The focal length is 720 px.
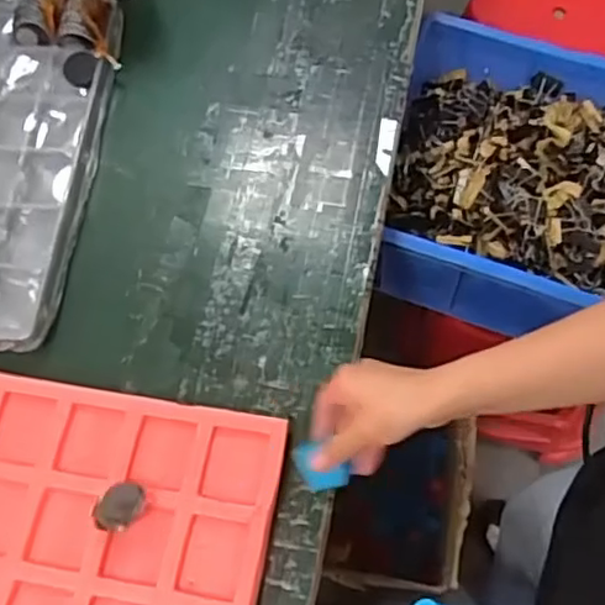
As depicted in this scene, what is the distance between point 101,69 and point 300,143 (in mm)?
257

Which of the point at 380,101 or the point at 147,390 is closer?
the point at 147,390

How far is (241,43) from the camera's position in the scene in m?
0.865

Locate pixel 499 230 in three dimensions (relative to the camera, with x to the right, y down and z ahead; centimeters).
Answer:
(23.3, -8.7, 83.2)

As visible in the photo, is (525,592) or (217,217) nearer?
(217,217)

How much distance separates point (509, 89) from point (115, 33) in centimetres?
52.6

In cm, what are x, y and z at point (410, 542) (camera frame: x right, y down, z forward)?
(18.7, 40.4, 123.5)

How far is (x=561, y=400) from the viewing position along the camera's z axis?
0.487m

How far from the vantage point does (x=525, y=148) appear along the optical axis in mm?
875

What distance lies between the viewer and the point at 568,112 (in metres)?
0.918

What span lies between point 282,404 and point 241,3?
0.516m

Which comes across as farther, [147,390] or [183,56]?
[183,56]

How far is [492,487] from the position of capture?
136.1cm

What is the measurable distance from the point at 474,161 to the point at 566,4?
56.8 cm

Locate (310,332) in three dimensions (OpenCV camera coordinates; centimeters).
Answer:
(1.0, 2.8, 71.8)

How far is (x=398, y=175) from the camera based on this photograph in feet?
3.011

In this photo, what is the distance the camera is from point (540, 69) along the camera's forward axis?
3.106 ft

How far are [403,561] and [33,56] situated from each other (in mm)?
955

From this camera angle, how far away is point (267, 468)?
652mm

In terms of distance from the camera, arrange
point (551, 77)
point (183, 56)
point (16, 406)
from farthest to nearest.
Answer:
point (551, 77), point (183, 56), point (16, 406)

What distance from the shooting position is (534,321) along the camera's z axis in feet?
3.052

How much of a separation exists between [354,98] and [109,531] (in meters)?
0.523

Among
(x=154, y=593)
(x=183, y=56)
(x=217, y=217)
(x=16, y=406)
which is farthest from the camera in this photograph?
(x=183, y=56)
